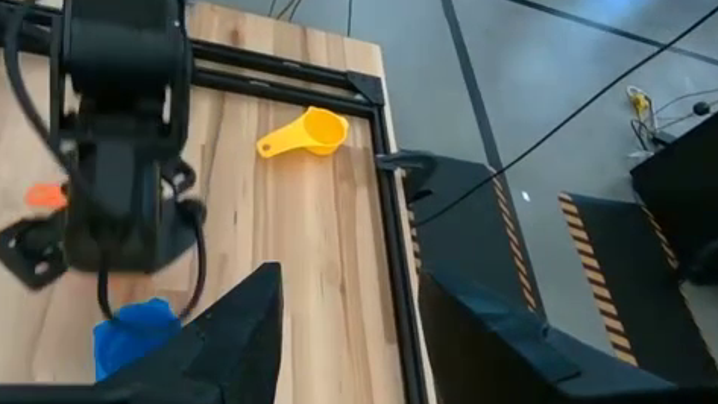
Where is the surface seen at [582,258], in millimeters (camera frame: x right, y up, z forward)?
(952, -244, 2216)

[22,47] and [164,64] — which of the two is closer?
[164,64]

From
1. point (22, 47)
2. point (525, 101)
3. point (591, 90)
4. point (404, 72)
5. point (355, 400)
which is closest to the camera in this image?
point (355, 400)

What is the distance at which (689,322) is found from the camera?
226.4 cm

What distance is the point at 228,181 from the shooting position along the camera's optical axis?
626 millimetres

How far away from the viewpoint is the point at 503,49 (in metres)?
2.964

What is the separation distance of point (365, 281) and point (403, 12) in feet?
7.997

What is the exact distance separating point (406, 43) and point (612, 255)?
56.28 inches

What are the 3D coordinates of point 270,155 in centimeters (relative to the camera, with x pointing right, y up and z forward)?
(-11.9, 6.2, 64.7)

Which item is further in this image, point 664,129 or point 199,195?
point 664,129

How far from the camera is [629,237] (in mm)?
2432

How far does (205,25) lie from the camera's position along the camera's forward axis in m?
0.750

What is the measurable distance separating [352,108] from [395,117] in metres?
1.524

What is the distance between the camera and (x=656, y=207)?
101.98 inches

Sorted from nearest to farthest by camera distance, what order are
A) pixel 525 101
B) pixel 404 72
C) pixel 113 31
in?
pixel 113 31 < pixel 404 72 < pixel 525 101

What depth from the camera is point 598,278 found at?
2.188 meters

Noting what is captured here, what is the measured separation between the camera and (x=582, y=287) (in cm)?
211.4

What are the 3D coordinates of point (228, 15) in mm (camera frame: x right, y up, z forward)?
(-215, 306, 785)

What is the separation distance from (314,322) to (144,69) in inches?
14.76

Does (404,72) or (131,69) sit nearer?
(131,69)

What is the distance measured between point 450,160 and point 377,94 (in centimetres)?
146.8

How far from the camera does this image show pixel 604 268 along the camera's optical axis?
2.247 meters

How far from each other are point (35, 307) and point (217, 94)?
37.1 centimetres
